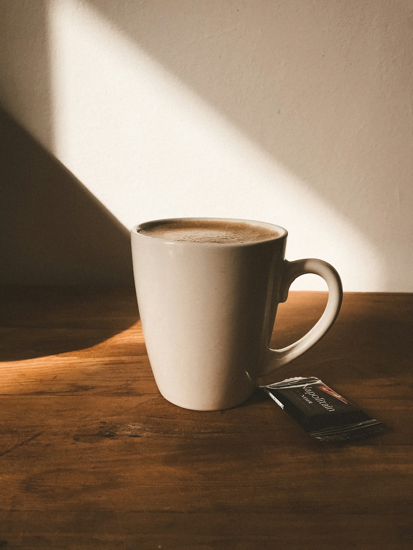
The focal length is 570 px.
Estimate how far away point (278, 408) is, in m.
0.328
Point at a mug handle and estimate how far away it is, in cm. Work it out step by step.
Position in the image: (323, 320)
Endpoints: (271, 373), (324, 262)
Size in the image = sqrt((324 - 271)^2 + (373 - 262)^2) = 123 px
Real size ≈ 7.0 cm
Depth = focal length * real size / size in the image = 570 * 7.0 / 123 = 32.4 cm
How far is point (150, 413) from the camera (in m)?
0.322
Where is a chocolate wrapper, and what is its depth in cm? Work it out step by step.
Position in the image: (322, 409)
Endpoints: (260, 386), (376, 433)
Size in the image = sqrt((376 - 260)^2 + (433 - 386)^2) = 125 px
Real size ≈ 6.8 cm
Depth = focal length * real size / size in the image = 570 * 6.8 / 125 = 31.0 cm
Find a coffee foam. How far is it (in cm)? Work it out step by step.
Position in the image: (210, 232)
Endpoints: (139, 231), (278, 233)
Size in the image = sqrt((278 - 139)^2 + (233 - 231)^2) = 139 px
Real size ≈ 8.5 cm
Depth = focal length * real size / size in the image = 570 * 8.5 / 139 = 34.9 cm
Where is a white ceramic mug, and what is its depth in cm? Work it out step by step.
Position in the image: (219, 313)
Endpoints: (146, 341), (333, 267)
Size in the image = sqrt((333 - 146)^2 + (341 - 267)^2) = 201 px
Real size ≈ 10.8 cm
Depth = focal length * real size / size in the image = 570 * 10.8 / 201 = 30.6 cm
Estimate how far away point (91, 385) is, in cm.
35.2
